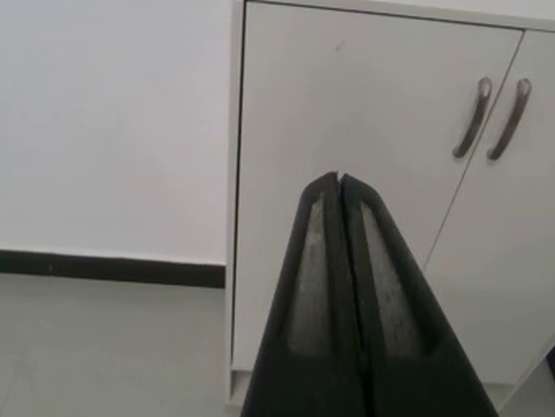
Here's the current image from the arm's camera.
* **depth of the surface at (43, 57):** 83.6 cm
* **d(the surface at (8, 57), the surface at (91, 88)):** 12.8 cm
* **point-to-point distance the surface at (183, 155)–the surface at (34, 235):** 40.1 cm
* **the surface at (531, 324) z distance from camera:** 81.3 cm
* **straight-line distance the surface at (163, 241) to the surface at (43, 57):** 44.1 cm
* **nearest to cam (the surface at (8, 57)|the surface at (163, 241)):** The surface at (8, 57)
